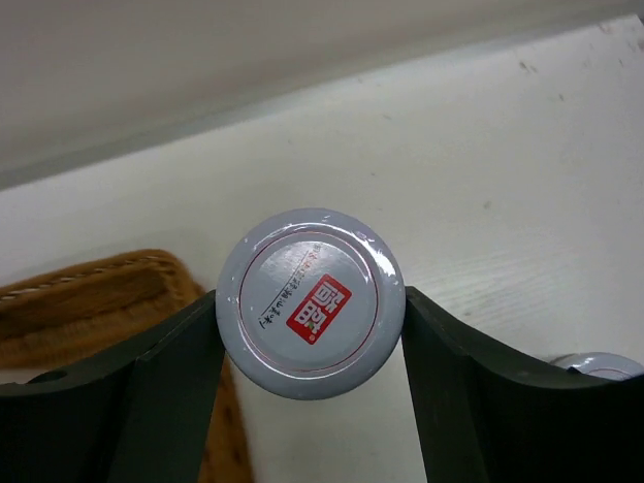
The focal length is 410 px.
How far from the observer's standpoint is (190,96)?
1.238 feet

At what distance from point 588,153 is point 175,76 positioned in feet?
1.154

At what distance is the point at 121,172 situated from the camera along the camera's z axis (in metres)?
0.379

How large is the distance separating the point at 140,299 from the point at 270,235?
0.235 meters

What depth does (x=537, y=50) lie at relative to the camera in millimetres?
360

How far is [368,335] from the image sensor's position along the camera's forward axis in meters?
0.125

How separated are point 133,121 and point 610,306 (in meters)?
0.436

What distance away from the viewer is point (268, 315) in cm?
12.6

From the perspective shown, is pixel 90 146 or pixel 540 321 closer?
pixel 540 321

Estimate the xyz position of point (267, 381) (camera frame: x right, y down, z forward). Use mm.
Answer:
(-16, 42, 122)

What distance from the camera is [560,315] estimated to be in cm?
29.3

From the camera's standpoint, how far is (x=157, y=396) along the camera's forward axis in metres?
0.085

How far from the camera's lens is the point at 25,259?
36.5 cm

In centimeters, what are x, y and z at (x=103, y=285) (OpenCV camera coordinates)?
(-15.9, 3.2, 29.5)

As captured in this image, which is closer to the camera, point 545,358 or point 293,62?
point 545,358

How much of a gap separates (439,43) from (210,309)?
353 millimetres
